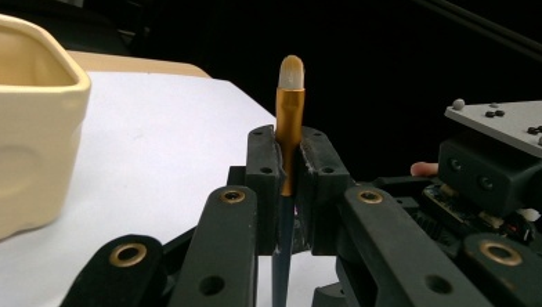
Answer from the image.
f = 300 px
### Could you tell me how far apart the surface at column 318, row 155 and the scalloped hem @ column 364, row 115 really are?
I can't find the scalloped hem in this picture.

